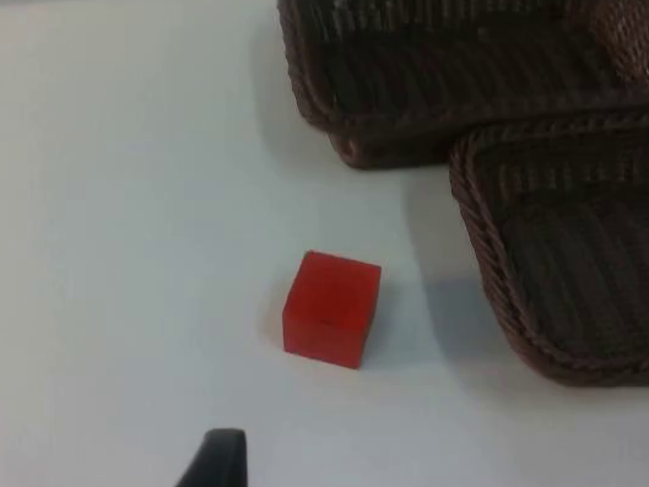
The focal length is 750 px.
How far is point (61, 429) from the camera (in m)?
0.448
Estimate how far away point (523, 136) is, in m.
0.486
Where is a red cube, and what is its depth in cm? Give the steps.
Pixel: (331, 301)
Endpoints: (317, 358), (342, 258)
Size in the image = sqrt((342 - 317)^2 + (358 - 258)^2) = 103 px
Actual size ≈ 6.3 cm
Distance = focal length * actual size / size in the image = 750 * 6.3 / 103 = 45.9 cm
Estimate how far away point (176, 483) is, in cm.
42.6
